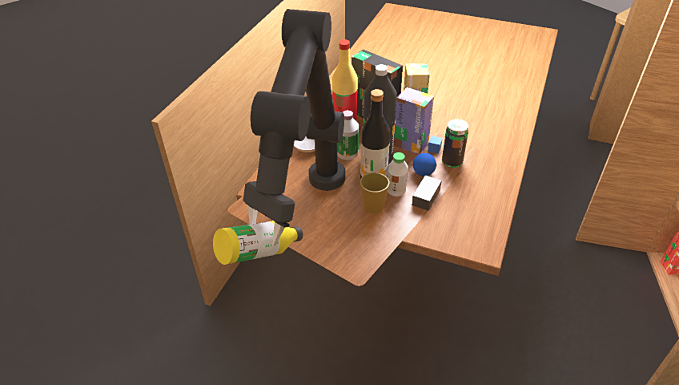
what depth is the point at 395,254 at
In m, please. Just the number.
2.19
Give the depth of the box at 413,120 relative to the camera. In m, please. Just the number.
1.61
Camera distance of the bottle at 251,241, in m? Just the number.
1.01
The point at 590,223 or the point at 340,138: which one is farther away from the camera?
point at 590,223
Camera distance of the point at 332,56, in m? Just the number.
2.57
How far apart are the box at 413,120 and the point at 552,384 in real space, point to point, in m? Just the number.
0.96
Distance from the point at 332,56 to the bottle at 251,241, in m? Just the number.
1.72
